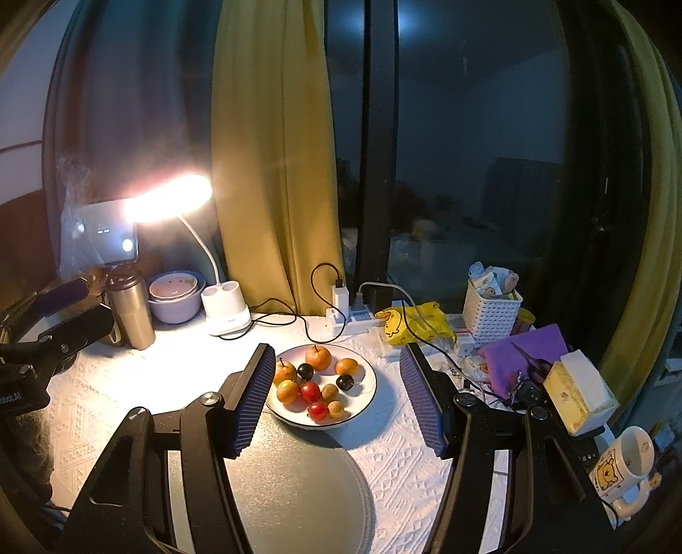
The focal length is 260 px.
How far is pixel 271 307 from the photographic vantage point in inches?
23.94

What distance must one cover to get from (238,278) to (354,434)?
1.362 feet

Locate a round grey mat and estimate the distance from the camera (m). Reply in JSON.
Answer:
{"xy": [294, 482], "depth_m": 0.243}

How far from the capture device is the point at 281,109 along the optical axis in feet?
1.279

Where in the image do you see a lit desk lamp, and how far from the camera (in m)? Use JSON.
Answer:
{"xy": [171, 198], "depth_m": 0.337}

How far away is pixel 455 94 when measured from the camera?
45.1 cm

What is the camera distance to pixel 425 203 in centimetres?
56.6

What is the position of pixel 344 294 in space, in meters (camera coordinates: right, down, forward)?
(0.013, 0.032, 0.528)

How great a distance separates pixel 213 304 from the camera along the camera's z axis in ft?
1.725

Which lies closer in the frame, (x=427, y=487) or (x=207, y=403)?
(x=207, y=403)

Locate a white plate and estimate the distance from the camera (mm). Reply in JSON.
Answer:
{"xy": [367, 396], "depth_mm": 366}

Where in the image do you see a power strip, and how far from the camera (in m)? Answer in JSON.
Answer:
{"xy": [354, 320], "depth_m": 0.542}

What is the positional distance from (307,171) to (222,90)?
229mm

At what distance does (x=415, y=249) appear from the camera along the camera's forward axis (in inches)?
24.32

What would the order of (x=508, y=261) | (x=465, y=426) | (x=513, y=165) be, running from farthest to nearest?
(x=508, y=261)
(x=513, y=165)
(x=465, y=426)

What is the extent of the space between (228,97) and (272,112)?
0.087 metres

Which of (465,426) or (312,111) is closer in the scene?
(465,426)

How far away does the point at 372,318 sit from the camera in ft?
1.791

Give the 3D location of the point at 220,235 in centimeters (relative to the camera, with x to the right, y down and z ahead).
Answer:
(-25.8, -9.4, 53.4)

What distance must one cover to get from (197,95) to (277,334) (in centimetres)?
54.4

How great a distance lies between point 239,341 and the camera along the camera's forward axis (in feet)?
1.643
